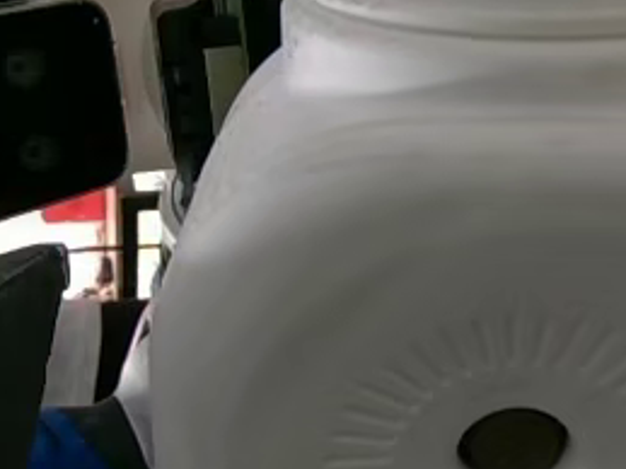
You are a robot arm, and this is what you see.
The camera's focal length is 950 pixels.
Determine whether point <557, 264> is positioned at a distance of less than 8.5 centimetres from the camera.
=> Yes.
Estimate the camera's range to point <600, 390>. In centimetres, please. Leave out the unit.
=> 7.2
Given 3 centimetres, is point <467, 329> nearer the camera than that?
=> No.
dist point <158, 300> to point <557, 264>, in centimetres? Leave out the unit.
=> 3.0
